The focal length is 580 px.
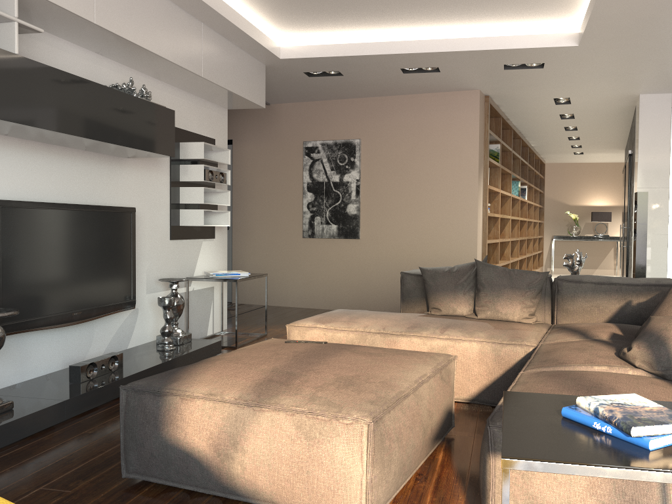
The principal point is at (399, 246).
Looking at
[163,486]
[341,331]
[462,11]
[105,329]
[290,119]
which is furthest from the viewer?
[290,119]

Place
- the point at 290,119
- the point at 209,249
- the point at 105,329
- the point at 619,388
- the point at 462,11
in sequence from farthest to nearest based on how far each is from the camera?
1. the point at 290,119
2. the point at 209,249
3. the point at 462,11
4. the point at 105,329
5. the point at 619,388

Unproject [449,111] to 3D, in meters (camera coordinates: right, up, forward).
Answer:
(0.55, 1.48, 6.37)

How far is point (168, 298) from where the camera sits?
13.3 feet

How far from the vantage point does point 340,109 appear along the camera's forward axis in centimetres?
682

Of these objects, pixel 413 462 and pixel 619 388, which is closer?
pixel 619 388

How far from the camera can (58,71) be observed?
2934 millimetres

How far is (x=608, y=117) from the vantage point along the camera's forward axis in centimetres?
772

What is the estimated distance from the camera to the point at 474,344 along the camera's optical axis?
3190 millimetres

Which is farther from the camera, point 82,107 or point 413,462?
point 82,107

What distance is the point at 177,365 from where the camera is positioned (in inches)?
152

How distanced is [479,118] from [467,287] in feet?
9.94

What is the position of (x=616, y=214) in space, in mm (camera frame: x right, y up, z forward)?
(4806, 694, 12781)

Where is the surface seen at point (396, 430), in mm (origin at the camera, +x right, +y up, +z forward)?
(-13, -639, 2005)

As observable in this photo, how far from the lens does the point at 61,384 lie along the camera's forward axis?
317 cm

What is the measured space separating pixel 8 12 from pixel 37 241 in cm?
116

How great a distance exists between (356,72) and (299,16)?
1.06 meters

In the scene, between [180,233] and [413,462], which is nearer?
[413,462]

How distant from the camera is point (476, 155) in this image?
20.6 ft

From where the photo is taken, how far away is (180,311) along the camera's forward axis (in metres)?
4.29

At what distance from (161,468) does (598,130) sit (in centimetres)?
810

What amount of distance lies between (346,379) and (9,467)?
1451 millimetres

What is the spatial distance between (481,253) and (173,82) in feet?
11.9
